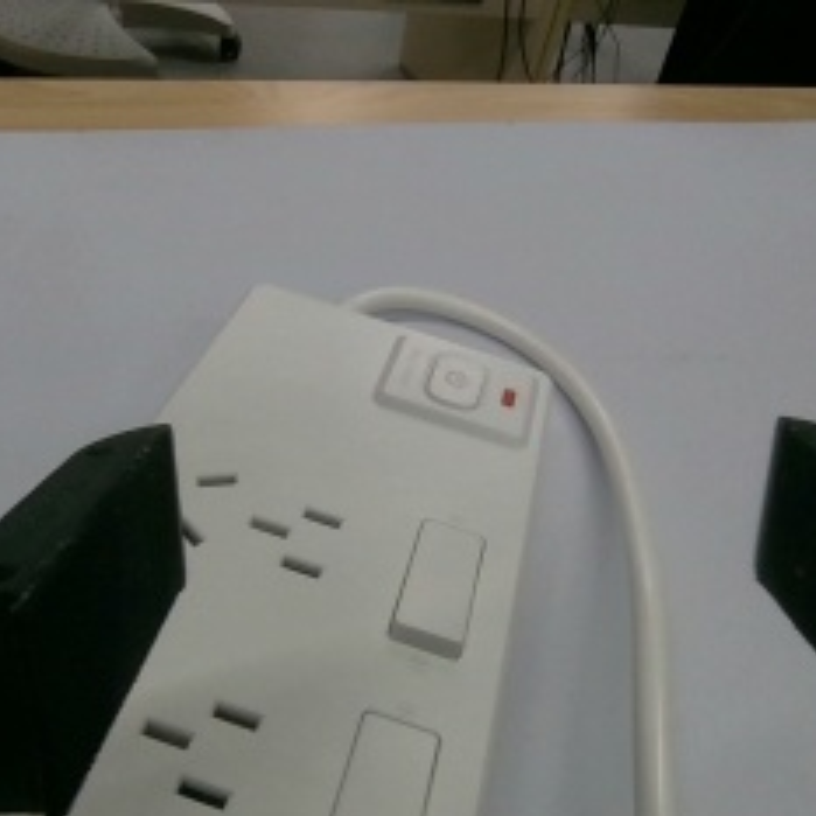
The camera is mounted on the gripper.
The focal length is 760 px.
- From this photo, how wide is the switch at pixel 432,621?
- 0.013 meters
